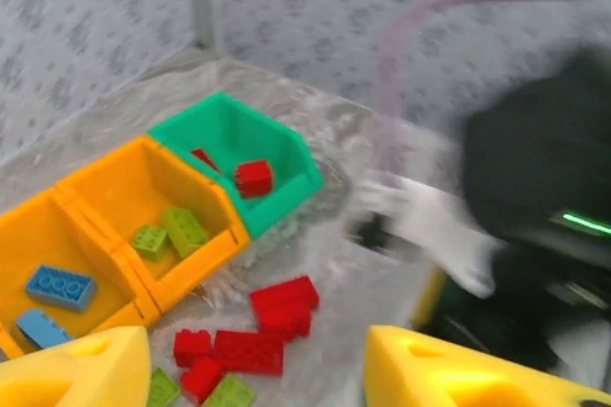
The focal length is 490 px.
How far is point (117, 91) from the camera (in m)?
0.790
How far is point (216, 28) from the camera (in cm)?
92.1
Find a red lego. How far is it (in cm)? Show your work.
Position in the image: (191, 345)
Edges: (173, 348), (210, 348)
Apparent size = 210 − 173 = 37 px
Actual size ≈ 3.3 cm
Distance from the camera = focal length × actual size / apparent size = 490 × 3.3 / 37 = 43.7 cm
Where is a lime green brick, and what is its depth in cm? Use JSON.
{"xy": [227, 403], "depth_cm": 41.2}
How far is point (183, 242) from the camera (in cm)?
51.8
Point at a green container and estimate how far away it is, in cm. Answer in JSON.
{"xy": [233, 133], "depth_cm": 64.3}
